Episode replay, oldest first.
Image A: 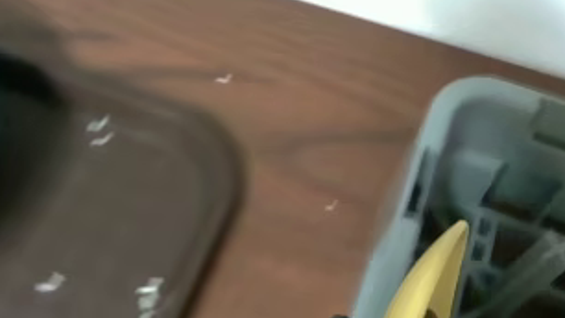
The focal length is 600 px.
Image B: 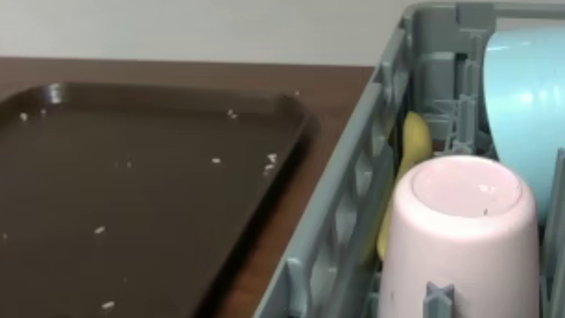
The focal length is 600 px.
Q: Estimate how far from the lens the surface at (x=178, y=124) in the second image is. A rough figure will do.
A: about 55 cm
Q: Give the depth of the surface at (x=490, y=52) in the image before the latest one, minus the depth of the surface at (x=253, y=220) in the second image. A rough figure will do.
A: -6 cm
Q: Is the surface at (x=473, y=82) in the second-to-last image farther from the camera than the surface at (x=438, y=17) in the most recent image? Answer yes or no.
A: no
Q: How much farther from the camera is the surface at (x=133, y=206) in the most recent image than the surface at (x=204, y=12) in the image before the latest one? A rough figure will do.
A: 8 cm
